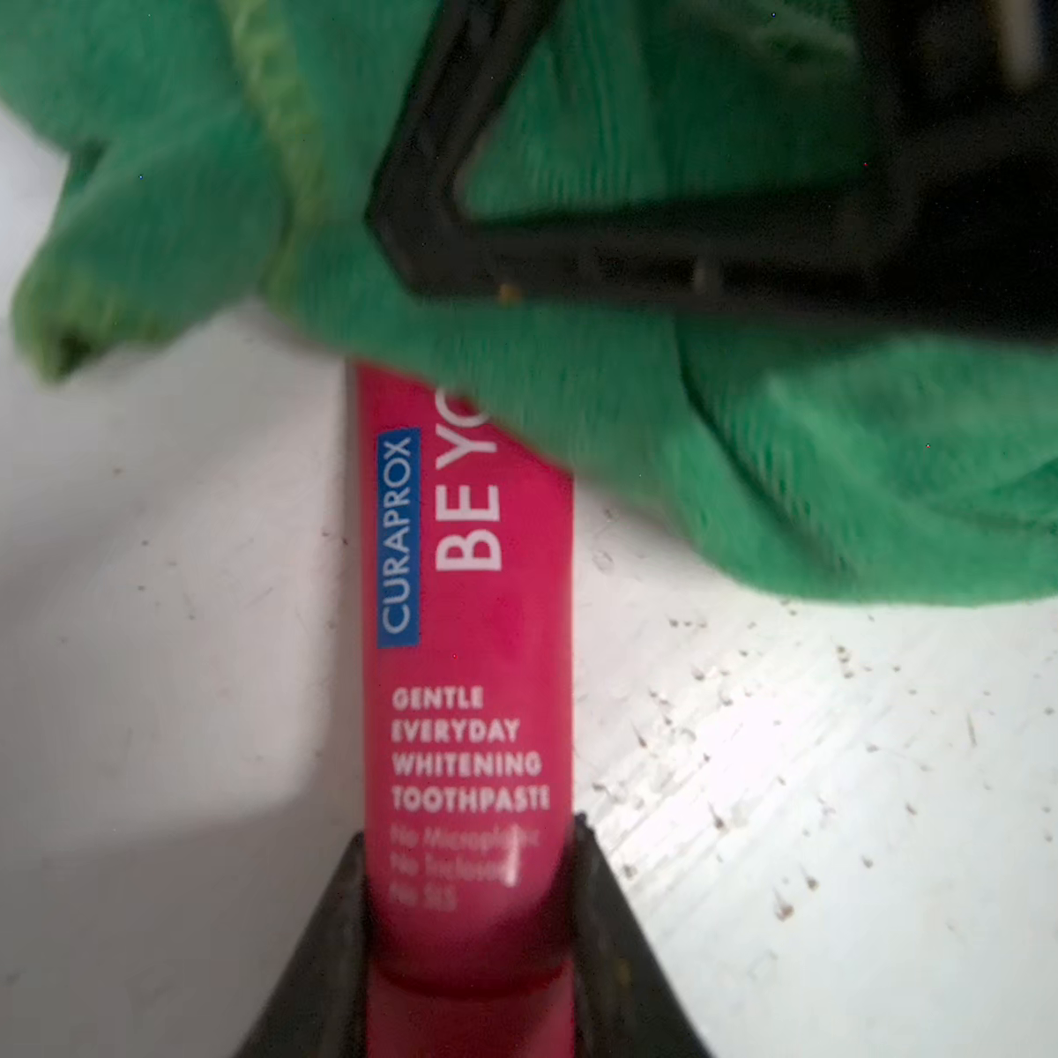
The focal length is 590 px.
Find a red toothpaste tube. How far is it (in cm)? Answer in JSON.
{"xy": [469, 642], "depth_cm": 8.3}
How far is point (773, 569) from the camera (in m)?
0.089
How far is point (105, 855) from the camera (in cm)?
9.3
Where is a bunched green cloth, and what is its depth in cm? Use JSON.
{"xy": [810, 474], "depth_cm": 8.0}
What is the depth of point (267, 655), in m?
0.099
